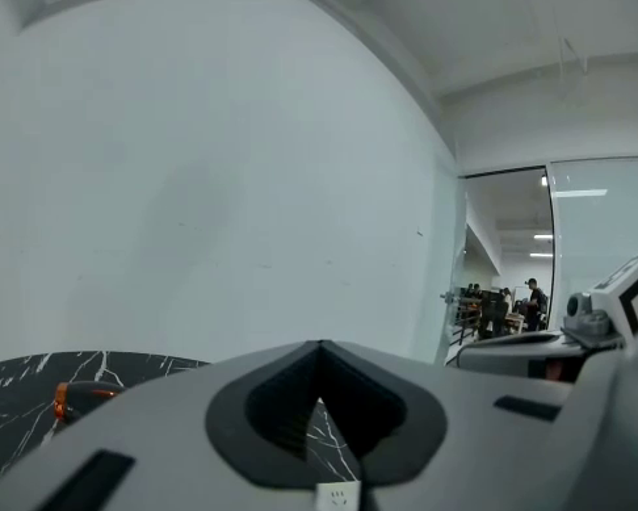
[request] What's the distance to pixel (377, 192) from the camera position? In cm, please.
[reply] 95.5 centimetres
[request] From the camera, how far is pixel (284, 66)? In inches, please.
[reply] 23.2 inches
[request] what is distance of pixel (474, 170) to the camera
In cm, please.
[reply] 167.4 centimetres
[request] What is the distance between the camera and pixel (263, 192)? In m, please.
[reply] 0.599 metres
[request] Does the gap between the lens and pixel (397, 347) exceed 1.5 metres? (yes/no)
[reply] No
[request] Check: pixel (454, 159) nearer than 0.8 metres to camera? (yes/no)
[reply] No
